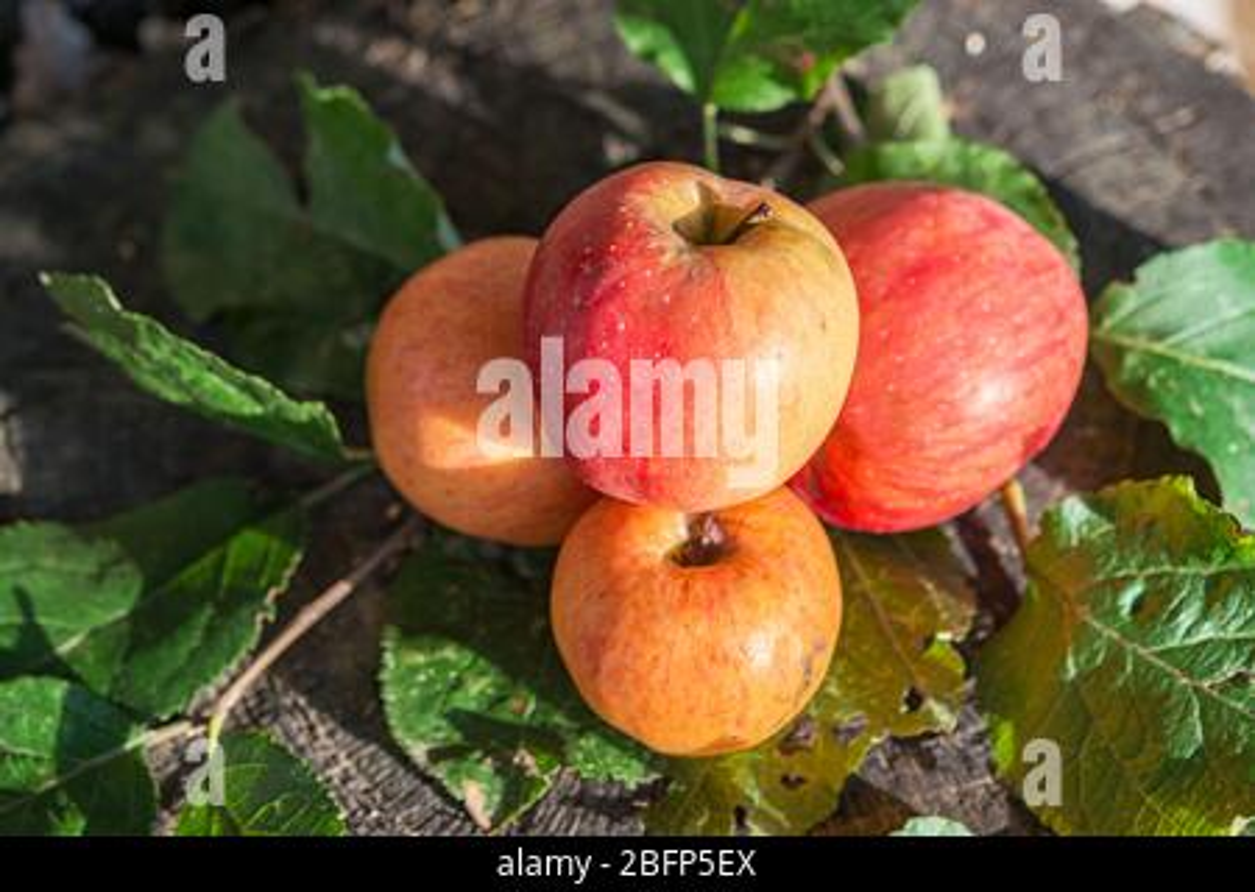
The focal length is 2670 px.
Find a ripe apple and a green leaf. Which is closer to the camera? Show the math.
Ripe apple: pixel (693, 316), depth ≈ 54.2 cm
Green leaf: pixel (849, 701), depth ≈ 61.0 cm
Compare the depths: 54.2 < 61.0
Closer to the camera: ripe apple
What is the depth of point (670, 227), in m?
0.556
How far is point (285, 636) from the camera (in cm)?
62.9
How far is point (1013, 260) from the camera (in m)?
0.594
